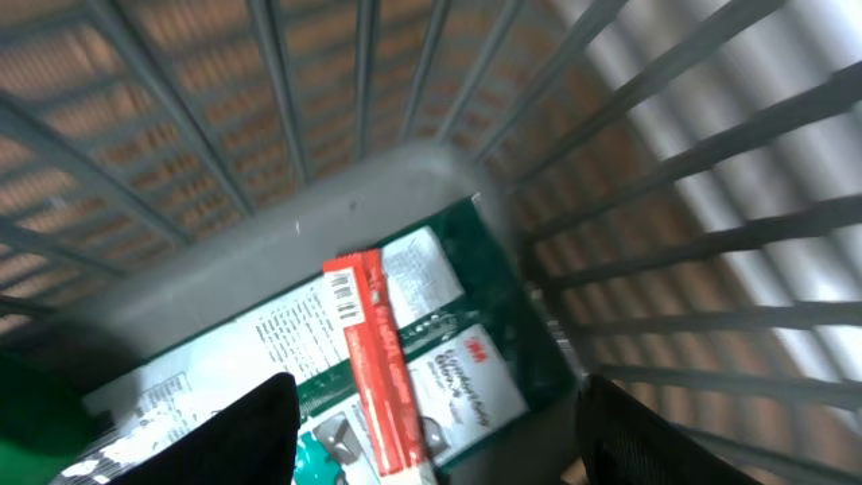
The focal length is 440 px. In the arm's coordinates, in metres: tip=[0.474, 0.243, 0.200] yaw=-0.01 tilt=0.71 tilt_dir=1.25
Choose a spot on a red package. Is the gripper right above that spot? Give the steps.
Red package: at (360, 311)
Spot straight below the gripper: (360, 359)
Gap right in the image: about -0.001 m
Gap up in the image: about 0.026 m
Image right, in the arm's axes = (cos(yaw), sin(yaw)) = (cos(-0.01), sin(-0.01)) = (1.000, -0.010)
Image up, in the arm's axes = (-sin(yaw), cos(yaw)) = (0.010, 1.000)
Move = gap right * image right + gap up * image up = -0.001 * (1.000, -0.010) + 0.026 * (0.010, 1.000) = (-0.001, 0.026) m
Target = tip + move = (0.474, 0.243) + (-0.001, 0.026) = (0.473, 0.269) m
Distance to move = sqrt((-0.001)^2 + 0.026^2) = 0.026 m
Lined up (within 0.02 m)? 0.026 >= 0.02, so no
